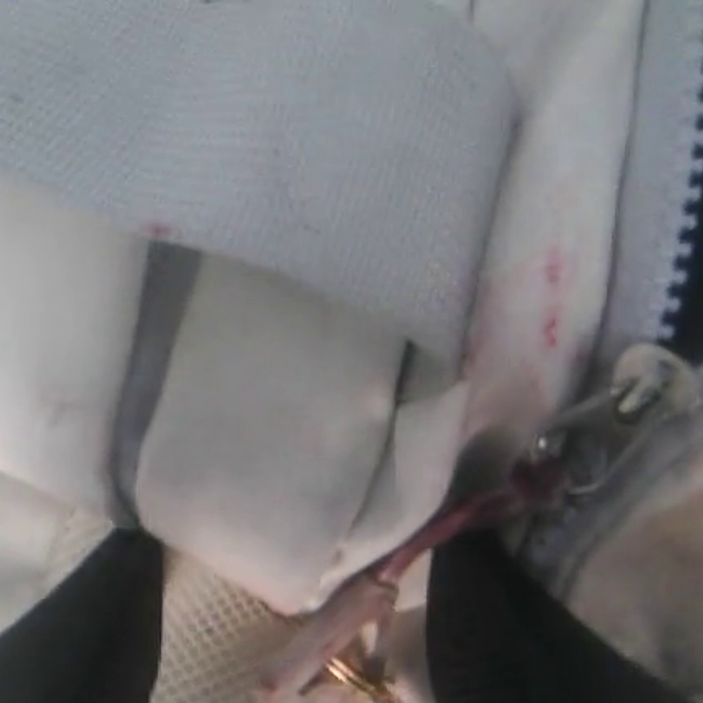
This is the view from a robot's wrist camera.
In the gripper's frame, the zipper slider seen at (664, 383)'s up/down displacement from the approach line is 3.3 centimeters up.
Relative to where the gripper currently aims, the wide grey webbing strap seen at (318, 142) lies 0.1 centimeters right and 6.2 centimeters up.
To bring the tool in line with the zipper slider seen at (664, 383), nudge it right.
